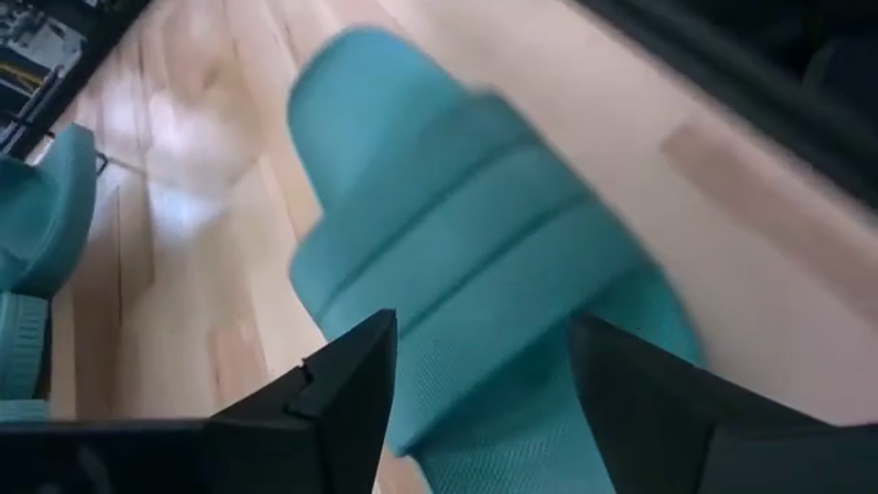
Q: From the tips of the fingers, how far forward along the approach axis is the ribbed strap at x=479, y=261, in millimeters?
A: ~37 millimeters
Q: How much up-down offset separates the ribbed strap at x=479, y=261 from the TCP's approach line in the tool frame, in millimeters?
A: 3 millimeters up
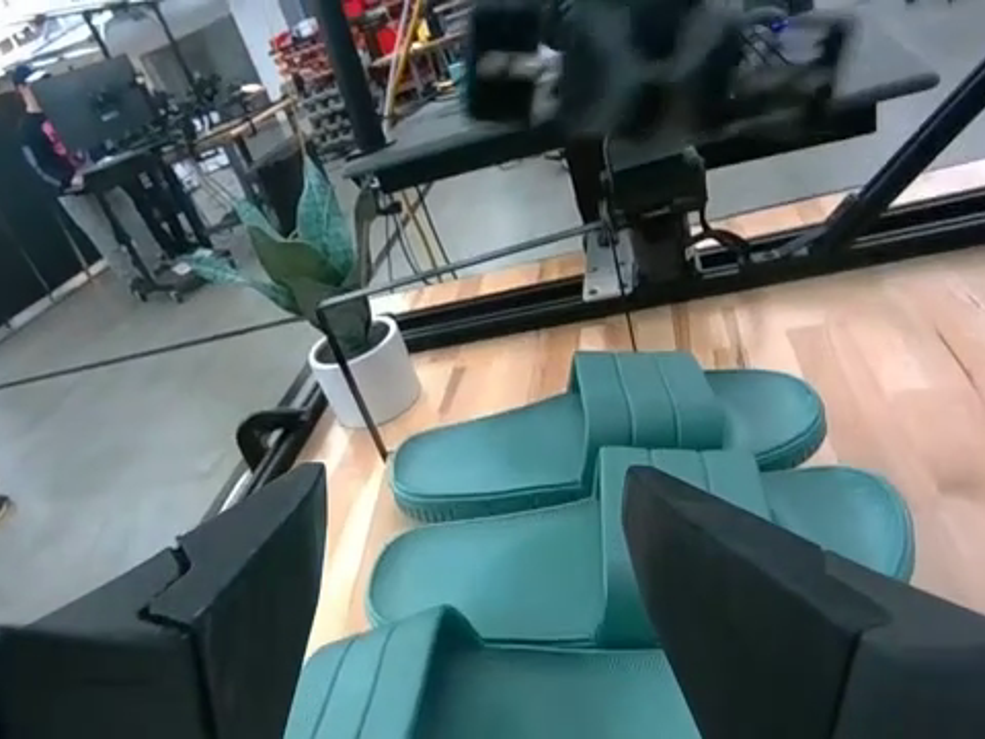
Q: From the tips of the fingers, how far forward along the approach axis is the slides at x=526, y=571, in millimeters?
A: ~244 millimeters
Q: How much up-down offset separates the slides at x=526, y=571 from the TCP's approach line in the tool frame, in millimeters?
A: 195 millimeters down
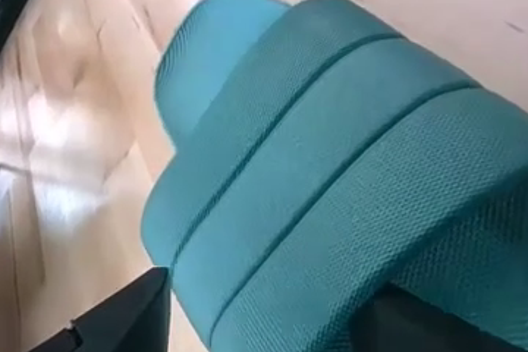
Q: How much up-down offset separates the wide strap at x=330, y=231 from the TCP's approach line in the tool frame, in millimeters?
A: 14 millimeters up
